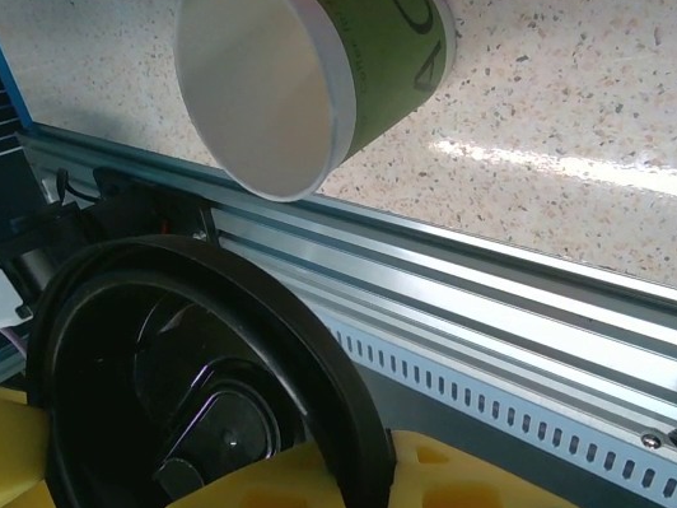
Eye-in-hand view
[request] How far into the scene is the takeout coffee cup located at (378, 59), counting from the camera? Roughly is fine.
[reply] approx. 19 centimetres
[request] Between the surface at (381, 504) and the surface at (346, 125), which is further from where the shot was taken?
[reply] the surface at (346, 125)
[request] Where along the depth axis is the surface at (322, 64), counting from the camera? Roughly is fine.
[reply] approx. 16 centimetres
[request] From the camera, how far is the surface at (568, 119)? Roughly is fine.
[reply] approx. 23 centimetres
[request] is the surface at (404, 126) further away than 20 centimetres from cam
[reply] yep
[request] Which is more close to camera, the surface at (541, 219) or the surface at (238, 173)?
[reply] the surface at (238, 173)
